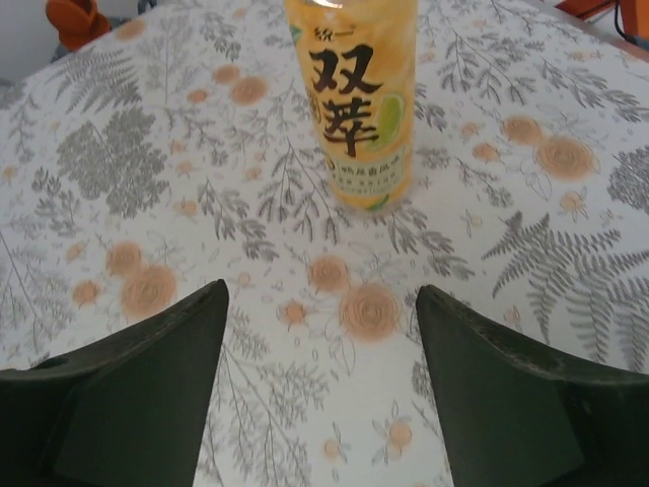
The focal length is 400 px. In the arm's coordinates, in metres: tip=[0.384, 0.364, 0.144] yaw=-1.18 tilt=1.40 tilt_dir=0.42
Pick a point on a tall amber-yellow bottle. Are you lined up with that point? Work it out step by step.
Tall amber-yellow bottle: pixel (355, 45)
Going straight down, the gripper lands at: (354, 369)
Offset right in the image ≈ 0.018 m
Offset up in the image ≈ 0.104 m
Image right, in the arm's axes = (cos(yaw), sin(yaw)) = (cos(-1.18), sin(-1.18)) = (0.381, -0.925)
Image up, in the arm's axes = (-sin(yaw), cos(yaw)) = (0.925, 0.381)
Move = offset right × image right + offset up × image up = 0.018 × (0.381, -0.925) + 0.104 × (0.925, 0.381) = (0.103, 0.023) m
Goal = tip + move = (0.384, 0.364) + (0.103, 0.023) = (0.487, 0.387) m
Length of the move = √(0.103² + 0.023²) = 0.106 m
Lined up (within 0.02 m)? 0.106 ≥ 0.02, so no
